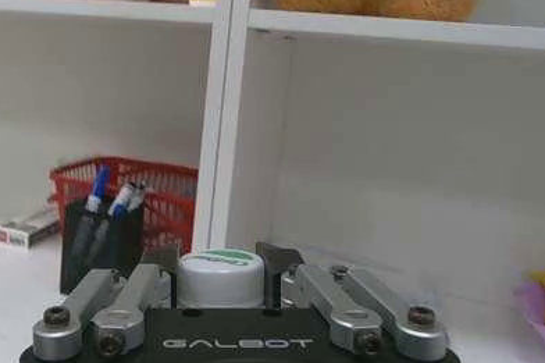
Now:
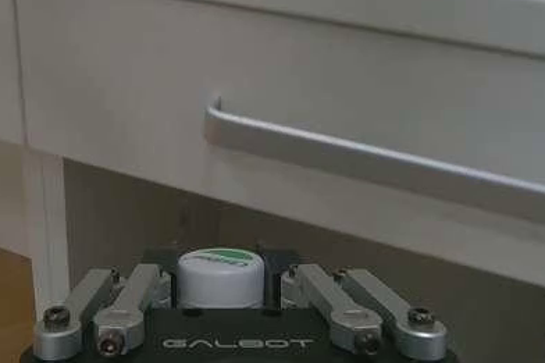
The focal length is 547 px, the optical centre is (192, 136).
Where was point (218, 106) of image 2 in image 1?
out of view
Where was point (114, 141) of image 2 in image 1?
out of view
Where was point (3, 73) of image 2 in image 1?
out of view
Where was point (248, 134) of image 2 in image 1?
out of view
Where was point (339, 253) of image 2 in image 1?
out of view
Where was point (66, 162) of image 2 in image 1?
out of view
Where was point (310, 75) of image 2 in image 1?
out of view
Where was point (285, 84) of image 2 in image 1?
out of view
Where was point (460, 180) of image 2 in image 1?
out of view
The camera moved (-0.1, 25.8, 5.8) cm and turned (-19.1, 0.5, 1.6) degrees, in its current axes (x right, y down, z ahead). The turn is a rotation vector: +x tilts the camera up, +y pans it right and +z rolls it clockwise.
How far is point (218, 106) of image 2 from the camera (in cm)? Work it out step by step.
Same point in image 1: out of view, so can't triangulate
Depth by eye: about 30.1 cm
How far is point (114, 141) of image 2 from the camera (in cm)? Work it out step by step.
Same point in image 1: out of view, so can't triangulate
Depth by eye: about 33.9 cm
